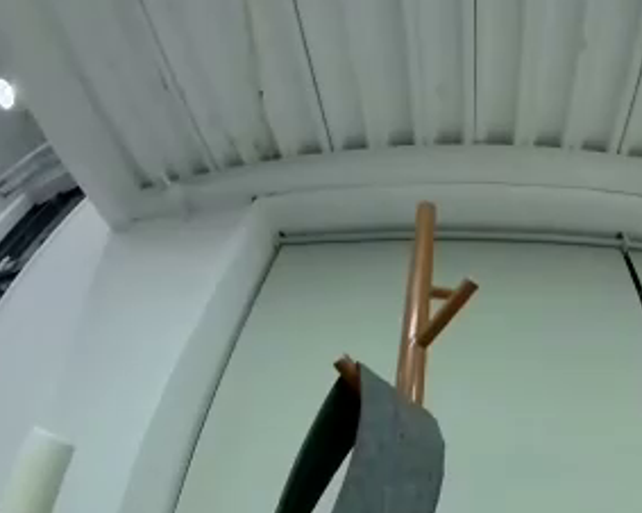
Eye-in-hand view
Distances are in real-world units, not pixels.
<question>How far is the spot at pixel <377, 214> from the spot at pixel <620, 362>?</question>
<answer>125 centimeters.</answer>
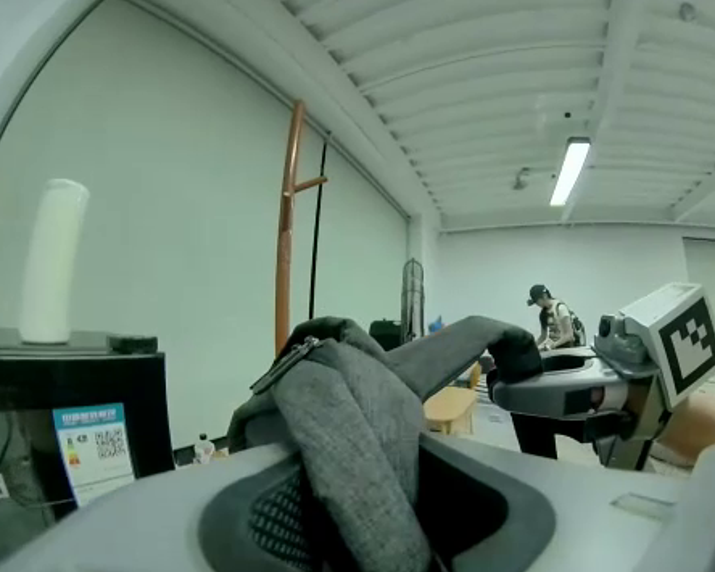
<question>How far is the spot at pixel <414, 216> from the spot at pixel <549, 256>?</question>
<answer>209 centimeters.</answer>
